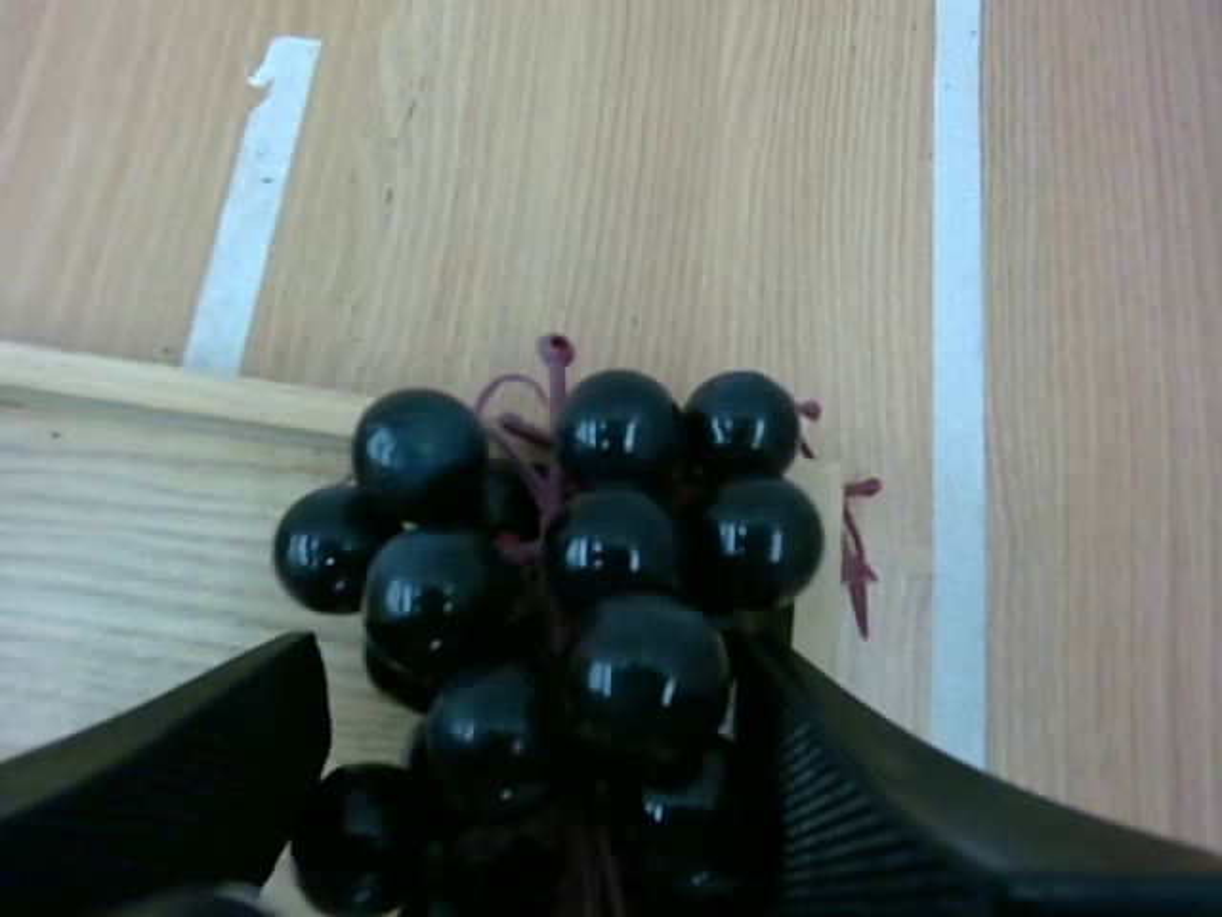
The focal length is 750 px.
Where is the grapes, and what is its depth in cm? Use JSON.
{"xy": [573, 537], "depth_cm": 9.6}
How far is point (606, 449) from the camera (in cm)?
10.6
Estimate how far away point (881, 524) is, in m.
0.157
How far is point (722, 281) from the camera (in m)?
0.167
